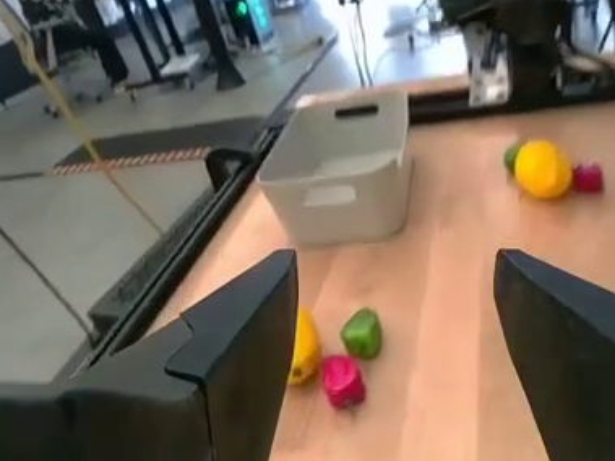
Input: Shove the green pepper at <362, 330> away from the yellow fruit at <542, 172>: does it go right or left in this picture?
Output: left
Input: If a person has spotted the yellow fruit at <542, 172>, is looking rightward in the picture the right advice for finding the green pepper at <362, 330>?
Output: no
